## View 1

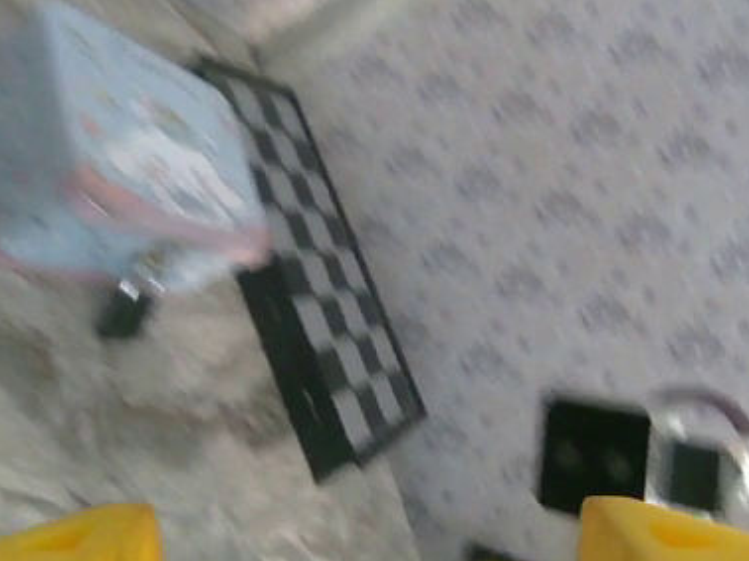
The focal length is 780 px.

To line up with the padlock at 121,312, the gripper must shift left.
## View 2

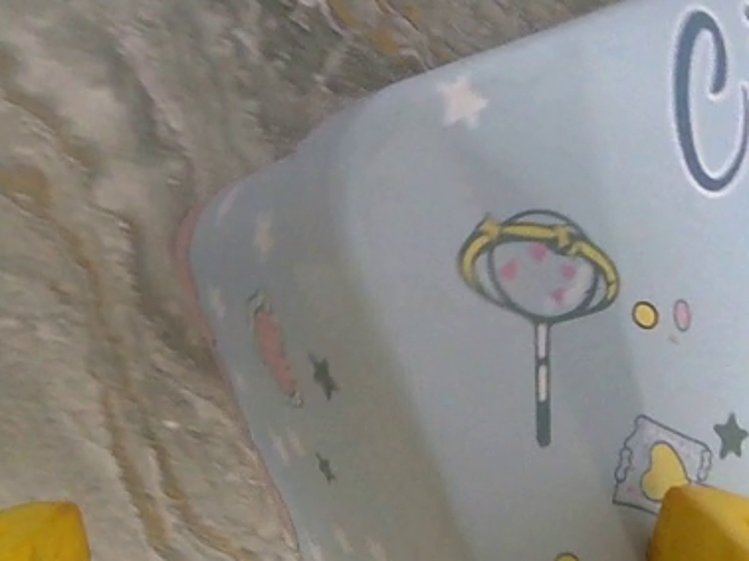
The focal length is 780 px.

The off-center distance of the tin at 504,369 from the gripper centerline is 1.5cm right.
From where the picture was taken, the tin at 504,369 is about 8.3cm away.
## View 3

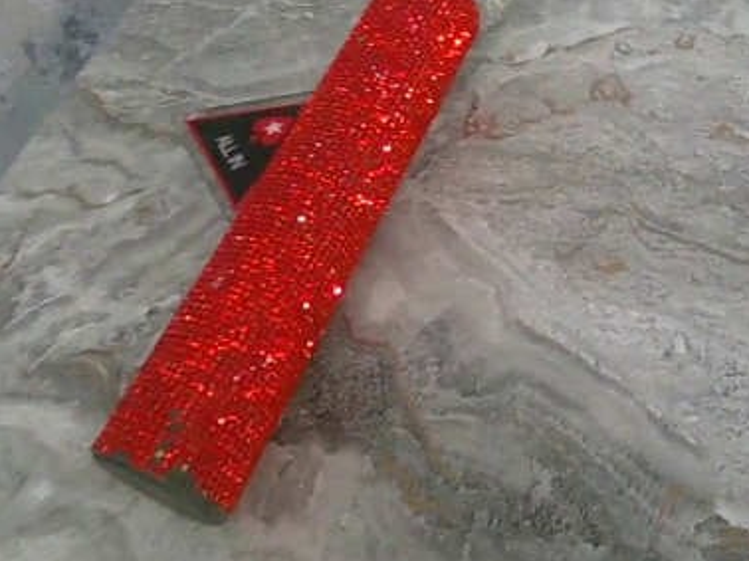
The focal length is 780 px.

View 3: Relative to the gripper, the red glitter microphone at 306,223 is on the left.
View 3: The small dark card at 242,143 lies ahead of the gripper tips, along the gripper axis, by 20.5cm.
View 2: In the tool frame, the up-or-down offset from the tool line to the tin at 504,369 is 2.4cm up.
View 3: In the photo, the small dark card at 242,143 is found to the left of the gripper.
